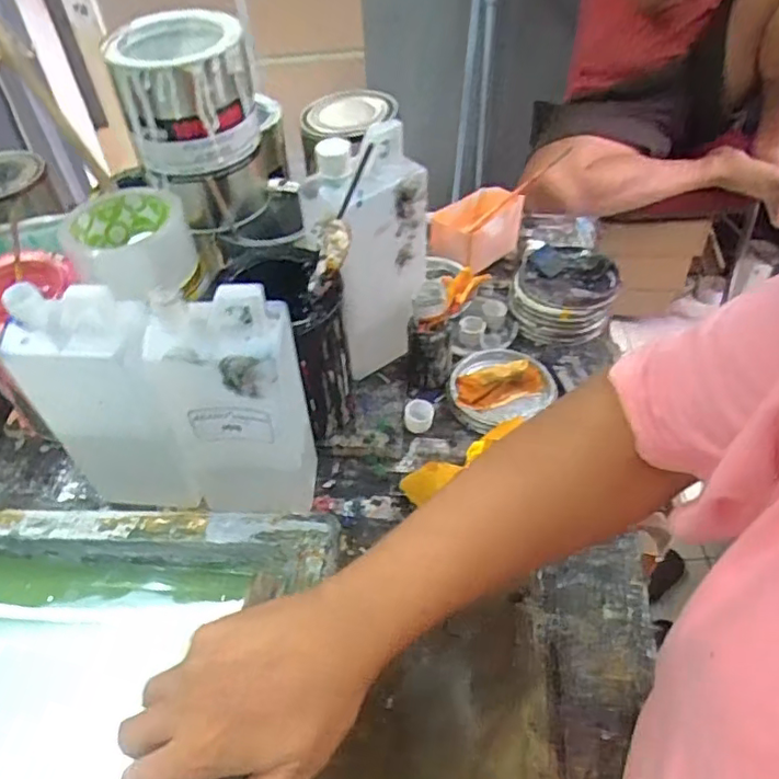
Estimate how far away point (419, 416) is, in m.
0.609
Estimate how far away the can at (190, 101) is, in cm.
52.1
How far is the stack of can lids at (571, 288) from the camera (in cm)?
69.0
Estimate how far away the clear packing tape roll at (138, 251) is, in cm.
52.1
